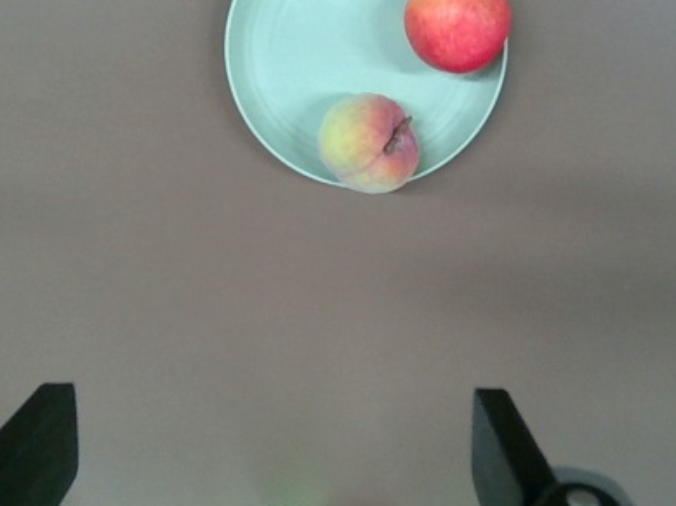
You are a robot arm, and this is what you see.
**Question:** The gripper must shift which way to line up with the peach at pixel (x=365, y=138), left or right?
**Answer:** Right.

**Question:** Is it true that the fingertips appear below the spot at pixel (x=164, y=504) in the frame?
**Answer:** No.

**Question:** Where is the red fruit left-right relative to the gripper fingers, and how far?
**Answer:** 4.2 inches to the right.

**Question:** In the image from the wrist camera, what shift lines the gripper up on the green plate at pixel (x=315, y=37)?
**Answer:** 0.2 inches to the right, 4.4 inches up.

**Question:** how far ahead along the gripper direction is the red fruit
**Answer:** 12.9 inches.

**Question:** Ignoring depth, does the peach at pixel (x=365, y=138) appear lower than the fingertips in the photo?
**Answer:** No.

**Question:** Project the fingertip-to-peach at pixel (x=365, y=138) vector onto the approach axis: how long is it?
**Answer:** 13.6 inches.

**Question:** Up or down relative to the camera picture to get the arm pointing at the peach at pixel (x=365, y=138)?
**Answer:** Up.

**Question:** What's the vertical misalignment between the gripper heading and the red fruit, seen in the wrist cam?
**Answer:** 5.0 inches up.

